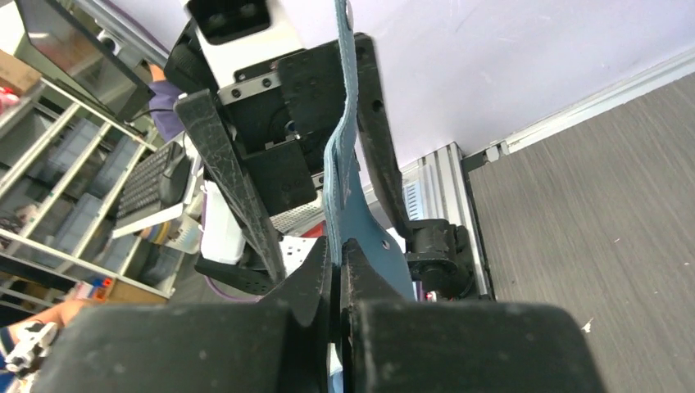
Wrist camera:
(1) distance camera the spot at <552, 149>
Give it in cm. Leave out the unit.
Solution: 58
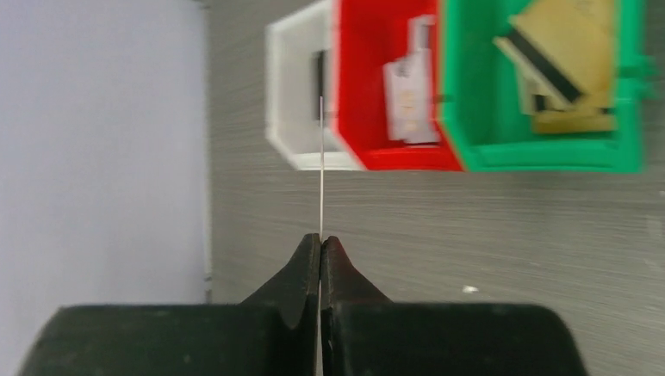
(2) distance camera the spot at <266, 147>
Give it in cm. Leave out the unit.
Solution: 61
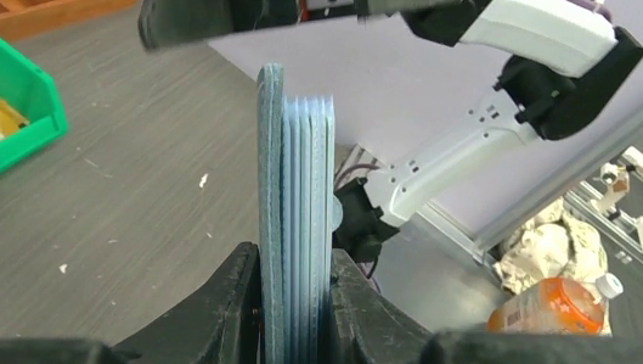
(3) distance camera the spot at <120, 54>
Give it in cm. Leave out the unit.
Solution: 79
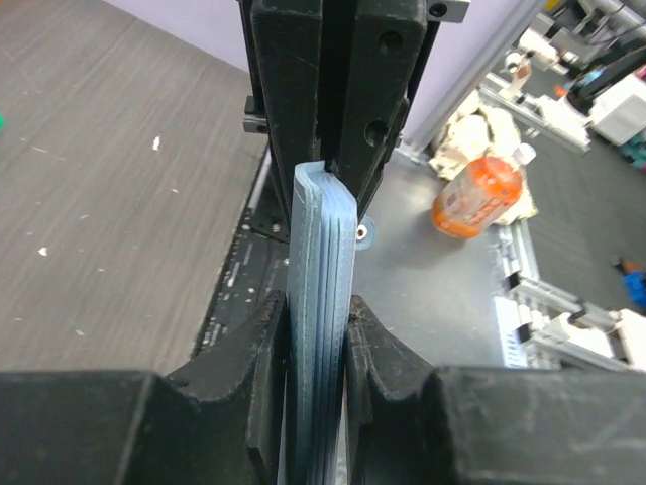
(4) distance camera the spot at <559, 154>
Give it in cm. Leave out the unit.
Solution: 352
